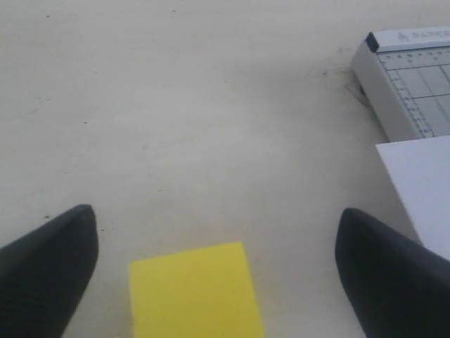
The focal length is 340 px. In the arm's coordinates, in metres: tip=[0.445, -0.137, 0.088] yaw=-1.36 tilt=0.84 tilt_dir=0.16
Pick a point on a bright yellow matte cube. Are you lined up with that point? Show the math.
Bright yellow matte cube: pixel (195, 293)
Going straight down, the gripper lands at: (207, 264)
Error right in the picture ≈ -0.005 m
Error up in the picture ≈ -0.014 m
Picture right, in the arm's axes = (cos(yaw), sin(yaw)) = (cos(-1.36), sin(-1.36)) = (0.209, -0.978)
Picture up, in the arm's axes = (-sin(yaw), cos(yaw)) = (0.978, 0.209)
Move = error right × picture right + error up × picture up = -0.005 × (0.209, -0.978) + (-0.014) × (0.978, 0.209) = (-0.015, 0.002) m
New position = tip + move = (0.445, -0.137) + (-0.015, 0.002) = (0.430, -0.135) m
Length of the move = √((-0.015)² + 0.002²) = 0.015 m
Lined up (within 0.02 m)? 0.015 < 0.02, so yes
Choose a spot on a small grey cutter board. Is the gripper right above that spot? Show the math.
Small grey cutter board: pixel (401, 66)
Going straight down, the gripper lands at: (207, 264)
Error right in the picture ≈ 0.161 m
Error up in the picture ≈ 0.172 m
Picture right, in the arm's axes = (cos(yaw), sin(yaw)) = (cos(-1.36), sin(-1.36)) = (0.209, -0.978)
Picture up, in the arm's axes = (-sin(yaw), cos(yaw)) = (0.978, 0.209)
Move = error right × picture right + error up × picture up = 0.161 × (0.209, -0.978) + 0.172 × (0.978, 0.209) = (0.202, -0.122) m
New position = tip + move = (0.445, -0.137) + (0.202, -0.122) = (0.647, -0.259) m
Length of the move = √(0.202² + (-0.122)²) = 0.236 m
Lined up (within 0.02 m)? 0.236 ≥ 0.02, so no
